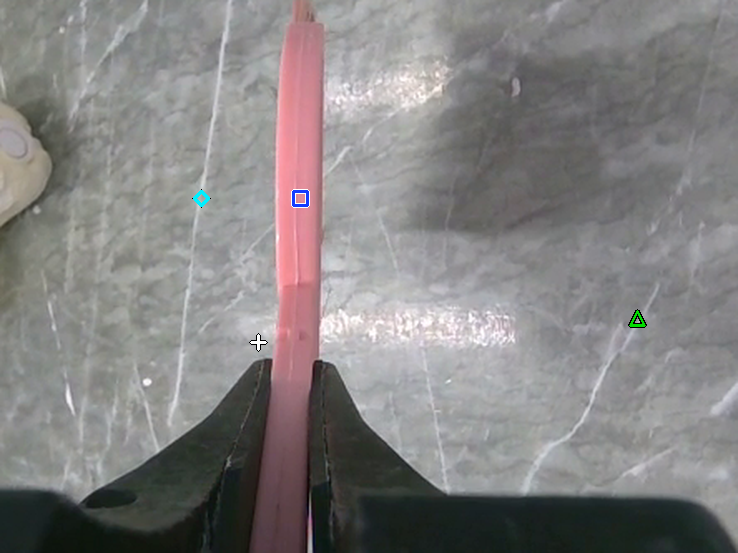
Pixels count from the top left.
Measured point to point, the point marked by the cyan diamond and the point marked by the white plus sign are 0.089 m apart.
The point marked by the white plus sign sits 0.372 m from the camera.
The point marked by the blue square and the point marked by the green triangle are 0.188 m apart.
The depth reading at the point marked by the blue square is 0.145 m.
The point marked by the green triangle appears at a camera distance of 0.279 m.
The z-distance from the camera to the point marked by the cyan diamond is 0.367 m.
